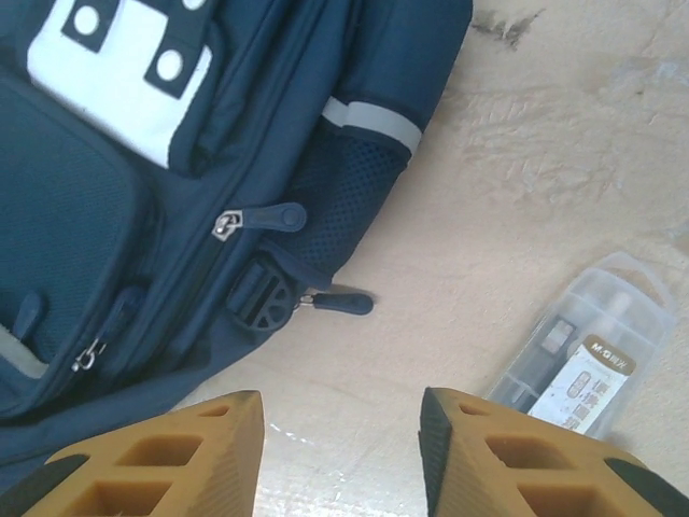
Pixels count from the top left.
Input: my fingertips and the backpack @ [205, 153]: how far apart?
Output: About 0.132 m from the backpack.
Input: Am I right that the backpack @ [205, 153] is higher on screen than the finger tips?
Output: Yes.
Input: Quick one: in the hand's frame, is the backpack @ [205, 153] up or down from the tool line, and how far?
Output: Move the gripper 0.034 m up.
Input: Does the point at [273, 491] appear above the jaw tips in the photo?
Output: No.
